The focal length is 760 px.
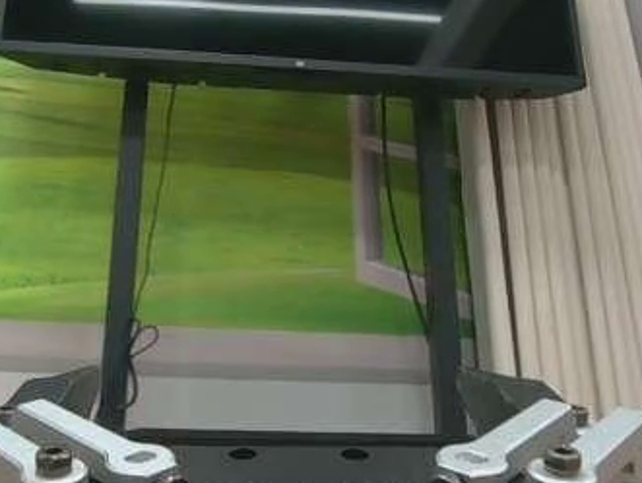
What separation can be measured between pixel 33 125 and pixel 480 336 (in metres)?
0.854

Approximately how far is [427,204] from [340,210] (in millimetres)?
166

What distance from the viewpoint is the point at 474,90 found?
1.251 meters

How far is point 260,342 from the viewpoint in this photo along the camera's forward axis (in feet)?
4.178

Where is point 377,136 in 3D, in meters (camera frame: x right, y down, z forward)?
(0.102, -0.198, 1.437)

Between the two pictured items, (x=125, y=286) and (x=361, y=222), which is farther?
(x=361, y=222)

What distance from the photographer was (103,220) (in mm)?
1274

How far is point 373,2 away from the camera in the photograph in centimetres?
122.2

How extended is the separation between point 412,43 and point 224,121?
14.68 inches

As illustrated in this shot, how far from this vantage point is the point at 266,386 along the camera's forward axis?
125.6cm

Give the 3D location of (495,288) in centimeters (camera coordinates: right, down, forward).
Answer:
(27.8, 7.4, 126.3)

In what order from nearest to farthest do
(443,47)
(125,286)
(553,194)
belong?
(125,286) → (443,47) → (553,194)

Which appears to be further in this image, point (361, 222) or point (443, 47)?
point (361, 222)

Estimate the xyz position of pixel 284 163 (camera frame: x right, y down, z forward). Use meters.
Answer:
(-0.070, -0.142, 1.378)

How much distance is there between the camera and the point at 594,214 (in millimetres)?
1327

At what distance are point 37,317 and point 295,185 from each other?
1.648 ft

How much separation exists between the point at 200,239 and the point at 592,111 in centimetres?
73.3

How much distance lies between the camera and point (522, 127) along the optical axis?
1351 millimetres

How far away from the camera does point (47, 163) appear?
127.9cm

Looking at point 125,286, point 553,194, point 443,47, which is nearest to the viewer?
point 125,286

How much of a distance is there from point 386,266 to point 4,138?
0.712 metres

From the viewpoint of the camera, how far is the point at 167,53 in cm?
112.8
